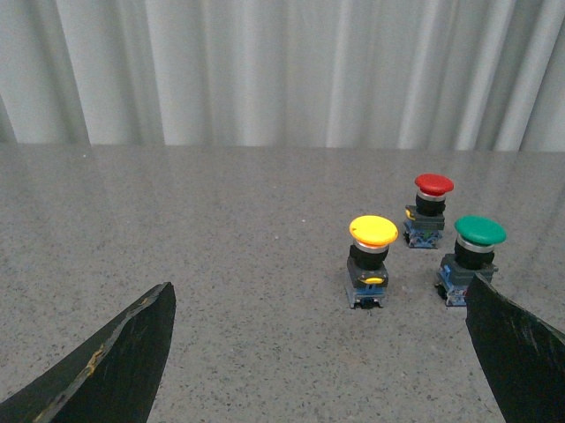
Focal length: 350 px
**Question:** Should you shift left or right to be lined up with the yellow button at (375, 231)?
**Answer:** right

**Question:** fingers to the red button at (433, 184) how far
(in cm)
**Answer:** 29.3

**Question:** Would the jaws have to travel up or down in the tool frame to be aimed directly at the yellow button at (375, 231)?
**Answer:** down

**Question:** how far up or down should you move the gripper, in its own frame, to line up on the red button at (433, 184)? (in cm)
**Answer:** 7.9 down

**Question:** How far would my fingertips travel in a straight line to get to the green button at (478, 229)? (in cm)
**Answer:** 23.3

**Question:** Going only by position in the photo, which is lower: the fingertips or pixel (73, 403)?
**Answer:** pixel (73, 403)

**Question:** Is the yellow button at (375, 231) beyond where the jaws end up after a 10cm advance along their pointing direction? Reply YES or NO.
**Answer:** YES

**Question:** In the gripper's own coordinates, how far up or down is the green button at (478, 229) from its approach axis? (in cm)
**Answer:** 8.0 down

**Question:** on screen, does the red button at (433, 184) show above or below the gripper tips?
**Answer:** above

